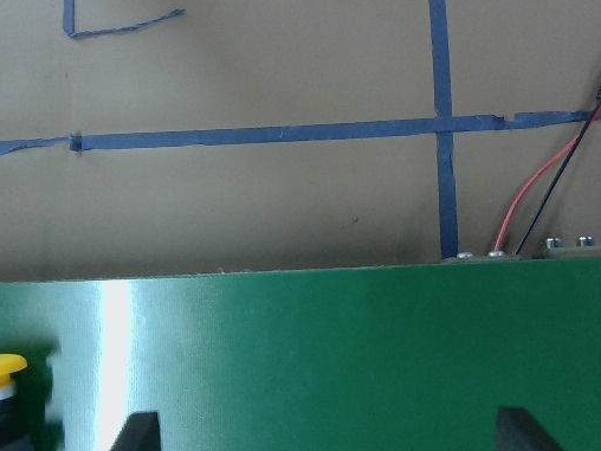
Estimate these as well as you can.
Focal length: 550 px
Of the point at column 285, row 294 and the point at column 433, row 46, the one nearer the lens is the point at column 285, row 294.
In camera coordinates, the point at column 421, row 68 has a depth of 34.5 cm.
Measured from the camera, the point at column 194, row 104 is 35.6 cm away.
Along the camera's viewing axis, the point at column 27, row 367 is 27.4 cm out.
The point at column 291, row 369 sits 26.1 cm from the camera.
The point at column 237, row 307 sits 26.6 cm from the camera.
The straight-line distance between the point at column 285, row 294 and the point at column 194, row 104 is 15.7 cm.
